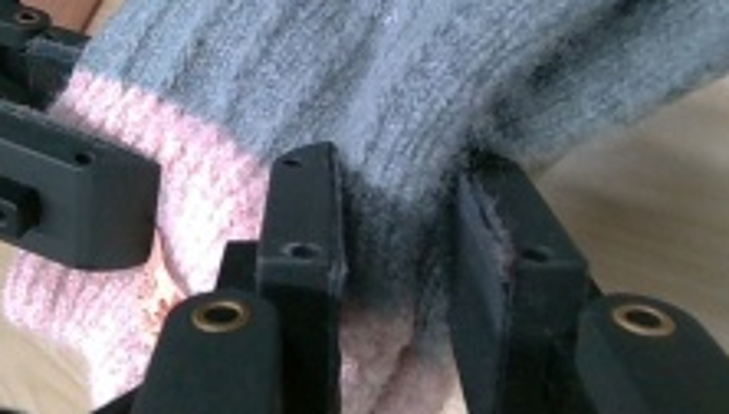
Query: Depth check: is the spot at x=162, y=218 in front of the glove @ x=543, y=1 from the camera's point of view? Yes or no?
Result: no
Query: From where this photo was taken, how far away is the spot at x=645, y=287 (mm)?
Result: 173
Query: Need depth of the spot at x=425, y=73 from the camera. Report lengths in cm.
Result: 9.3
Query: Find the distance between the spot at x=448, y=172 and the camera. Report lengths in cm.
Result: 9.4
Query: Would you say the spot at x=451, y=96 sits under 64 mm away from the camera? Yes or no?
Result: no
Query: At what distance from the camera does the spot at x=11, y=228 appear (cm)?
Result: 12.2
